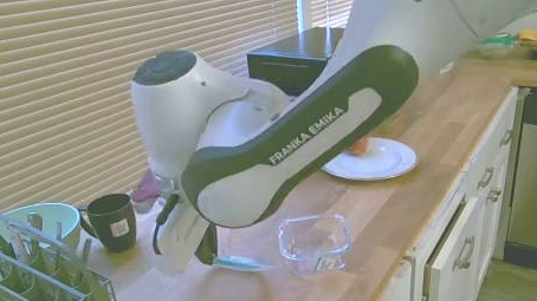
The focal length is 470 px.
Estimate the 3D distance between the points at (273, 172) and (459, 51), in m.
0.197
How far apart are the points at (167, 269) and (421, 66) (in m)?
0.397
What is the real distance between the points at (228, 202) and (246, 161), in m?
0.047
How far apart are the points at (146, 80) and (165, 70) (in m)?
0.022
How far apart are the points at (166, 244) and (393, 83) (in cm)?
34.0
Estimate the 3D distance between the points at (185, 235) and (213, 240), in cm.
12.1
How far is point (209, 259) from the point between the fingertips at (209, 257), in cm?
1.8
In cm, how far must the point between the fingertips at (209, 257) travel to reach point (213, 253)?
2.3
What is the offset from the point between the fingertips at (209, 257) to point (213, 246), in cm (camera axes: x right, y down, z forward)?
1.1, -2.3, -2.4
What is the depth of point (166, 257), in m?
0.575
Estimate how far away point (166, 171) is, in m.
0.550
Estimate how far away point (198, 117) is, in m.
0.508
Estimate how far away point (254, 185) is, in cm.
43.8
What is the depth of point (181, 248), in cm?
58.1
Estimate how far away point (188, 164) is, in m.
0.545
